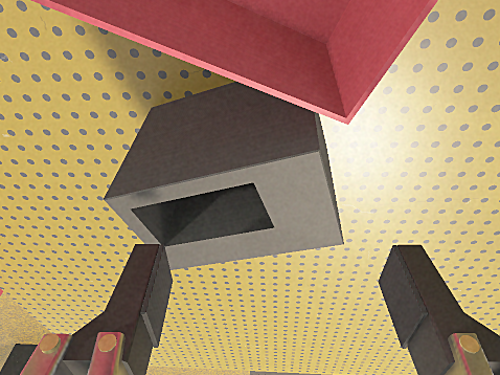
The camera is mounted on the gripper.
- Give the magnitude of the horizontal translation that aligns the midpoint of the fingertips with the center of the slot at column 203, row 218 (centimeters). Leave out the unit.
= 3.2
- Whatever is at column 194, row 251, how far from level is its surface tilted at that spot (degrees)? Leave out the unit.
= 0
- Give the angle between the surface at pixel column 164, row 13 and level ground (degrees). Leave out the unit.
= 90
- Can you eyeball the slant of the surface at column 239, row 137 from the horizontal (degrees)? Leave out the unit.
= 90
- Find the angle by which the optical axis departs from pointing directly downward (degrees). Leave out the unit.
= 44
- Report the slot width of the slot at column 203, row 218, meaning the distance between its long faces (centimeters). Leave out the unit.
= 2.8
